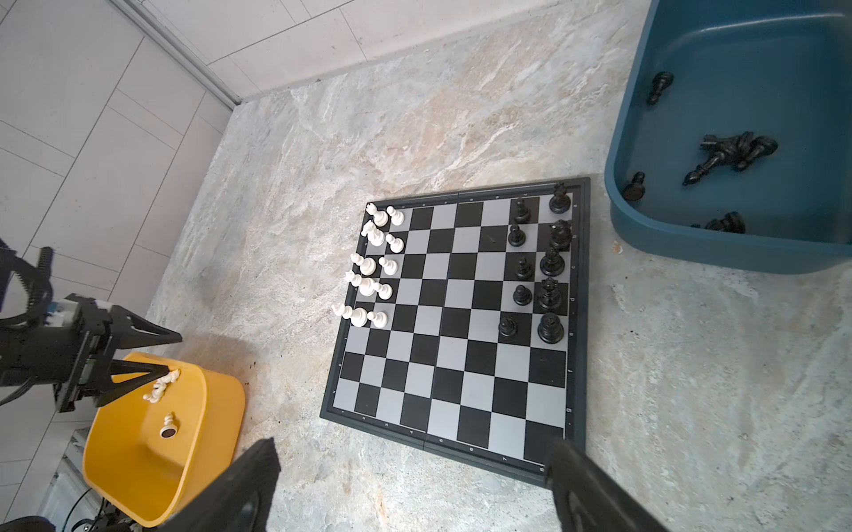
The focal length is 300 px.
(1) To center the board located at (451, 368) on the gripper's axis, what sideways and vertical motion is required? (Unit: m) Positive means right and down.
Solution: [+0.041, +0.103]
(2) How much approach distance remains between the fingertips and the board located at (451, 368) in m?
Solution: 0.156
